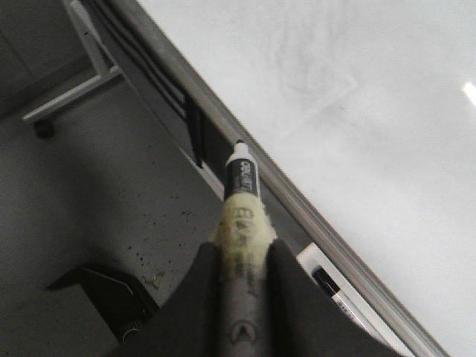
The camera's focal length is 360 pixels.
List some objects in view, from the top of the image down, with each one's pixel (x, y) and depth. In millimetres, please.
black plastic part: [43, 129]; 1232 mm
black plastic part: [198, 133]; 596 mm
black plastic part: [320, 275]; 421 mm
black plastic part: [123, 302]; 903 mm

